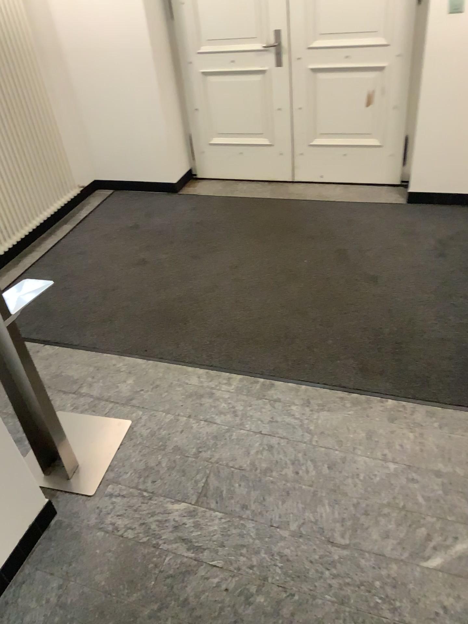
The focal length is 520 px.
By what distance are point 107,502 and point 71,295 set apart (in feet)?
5.29

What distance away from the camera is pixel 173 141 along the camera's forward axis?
4340 mm

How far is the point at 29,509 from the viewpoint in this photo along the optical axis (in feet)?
6.17

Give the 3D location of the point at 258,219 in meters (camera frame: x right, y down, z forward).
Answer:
(0.19, -0.65, 3.93)

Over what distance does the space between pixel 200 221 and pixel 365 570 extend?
9.15 feet

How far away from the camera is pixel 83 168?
176 inches

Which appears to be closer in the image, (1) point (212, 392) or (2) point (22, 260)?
(1) point (212, 392)

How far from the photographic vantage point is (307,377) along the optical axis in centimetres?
255

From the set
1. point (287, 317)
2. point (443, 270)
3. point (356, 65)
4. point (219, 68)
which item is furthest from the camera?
point (219, 68)

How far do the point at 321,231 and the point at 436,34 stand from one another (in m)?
1.40

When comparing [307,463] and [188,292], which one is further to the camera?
[188,292]

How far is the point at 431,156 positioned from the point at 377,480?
8.08ft

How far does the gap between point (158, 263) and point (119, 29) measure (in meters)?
1.78

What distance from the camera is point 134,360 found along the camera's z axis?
9.08ft

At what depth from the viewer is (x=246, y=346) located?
2.77 m

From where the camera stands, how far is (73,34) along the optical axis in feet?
12.8

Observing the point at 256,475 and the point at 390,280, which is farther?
the point at 390,280

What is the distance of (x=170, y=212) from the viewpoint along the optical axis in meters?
4.16

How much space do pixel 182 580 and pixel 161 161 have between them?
3399 millimetres

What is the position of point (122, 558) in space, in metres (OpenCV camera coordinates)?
(-0.41, 0.92, 1.89)

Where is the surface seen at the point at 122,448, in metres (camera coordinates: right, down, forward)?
(-0.49, 0.64, 2.31)

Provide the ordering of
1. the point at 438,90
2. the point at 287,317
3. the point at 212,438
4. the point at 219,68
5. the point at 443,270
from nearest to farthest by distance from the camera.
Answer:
the point at 212,438, the point at 287,317, the point at 443,270, the point at 438,90, the point at 219,68

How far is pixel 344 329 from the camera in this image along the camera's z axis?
9.20 feet
